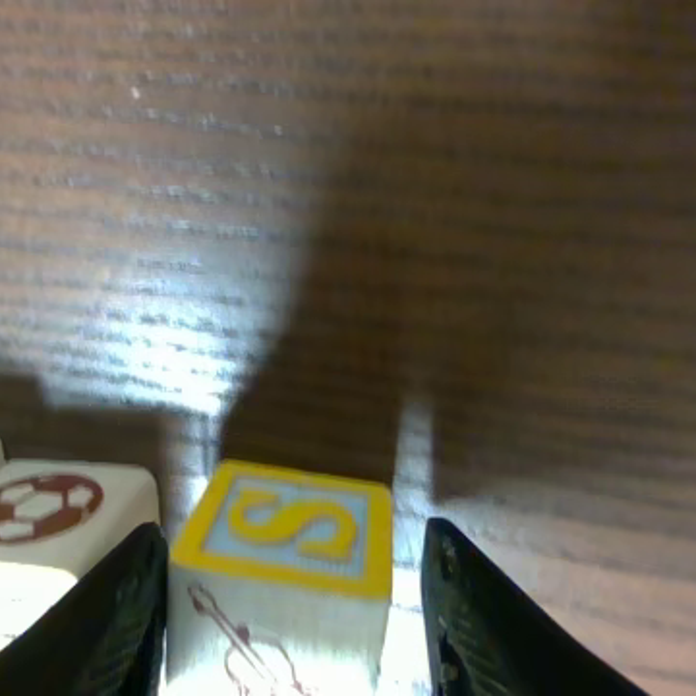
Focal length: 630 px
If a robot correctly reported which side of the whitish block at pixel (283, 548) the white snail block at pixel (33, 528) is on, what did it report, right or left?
left
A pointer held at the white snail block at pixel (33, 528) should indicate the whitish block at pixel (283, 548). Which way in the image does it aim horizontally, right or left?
right
